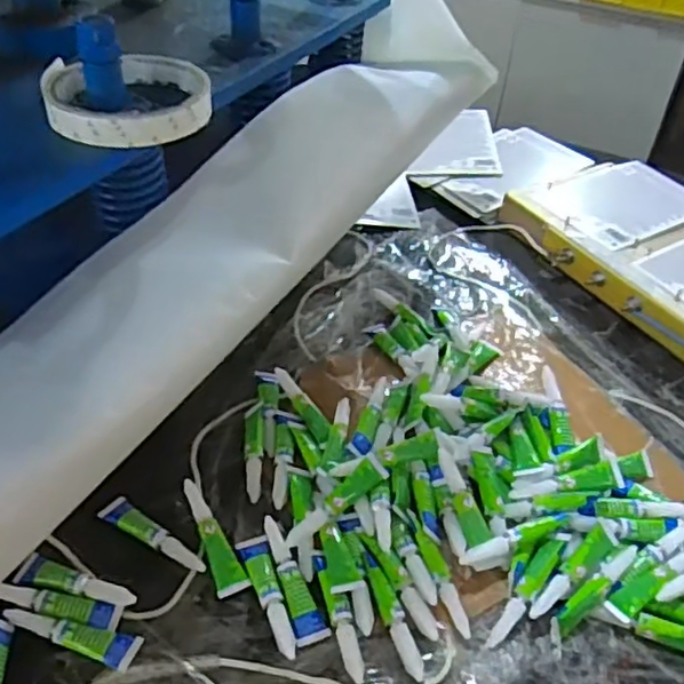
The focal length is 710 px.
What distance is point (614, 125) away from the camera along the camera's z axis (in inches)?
92.98

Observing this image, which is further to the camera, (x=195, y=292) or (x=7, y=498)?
(x=195, y=292)

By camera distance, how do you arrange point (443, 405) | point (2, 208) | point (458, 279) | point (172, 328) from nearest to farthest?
point (2, 208) → point (172, 328) → point (443, 405) → point (458, 279)

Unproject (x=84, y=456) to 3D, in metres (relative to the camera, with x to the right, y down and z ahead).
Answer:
(-0.119, 0.053, 0.330)

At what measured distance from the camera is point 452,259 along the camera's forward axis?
0.718 meters

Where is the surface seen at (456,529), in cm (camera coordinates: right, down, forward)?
(7.3, 11.9, 45.2)

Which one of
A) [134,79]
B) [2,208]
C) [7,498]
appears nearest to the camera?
[7,498]

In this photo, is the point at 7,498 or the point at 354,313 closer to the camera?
the point at 7,498

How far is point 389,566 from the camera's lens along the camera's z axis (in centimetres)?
43.7

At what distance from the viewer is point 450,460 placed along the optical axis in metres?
0.474

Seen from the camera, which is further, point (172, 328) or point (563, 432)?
point (563, 432)

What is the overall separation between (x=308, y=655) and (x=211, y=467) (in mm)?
154

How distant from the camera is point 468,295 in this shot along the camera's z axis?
670 mm

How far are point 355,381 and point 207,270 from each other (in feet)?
0.634

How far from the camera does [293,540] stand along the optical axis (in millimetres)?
452

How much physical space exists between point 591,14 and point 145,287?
2.251 m

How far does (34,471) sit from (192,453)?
20.8cm

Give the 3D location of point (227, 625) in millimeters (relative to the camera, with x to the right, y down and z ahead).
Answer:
(-68, 167, 419)

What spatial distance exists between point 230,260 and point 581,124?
2284 millimetres

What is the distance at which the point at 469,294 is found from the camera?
67.1cm

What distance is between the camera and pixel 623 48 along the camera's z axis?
2226 millimetres

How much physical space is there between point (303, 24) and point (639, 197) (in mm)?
413

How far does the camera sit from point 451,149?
856 mm
